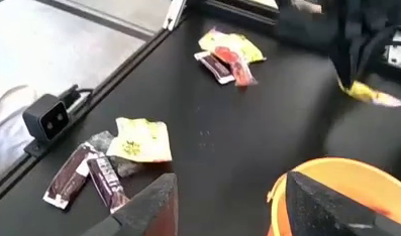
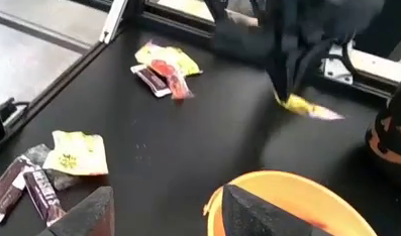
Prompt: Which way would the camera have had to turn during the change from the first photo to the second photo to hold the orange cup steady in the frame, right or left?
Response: Left

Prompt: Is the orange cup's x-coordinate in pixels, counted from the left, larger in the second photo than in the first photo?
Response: No

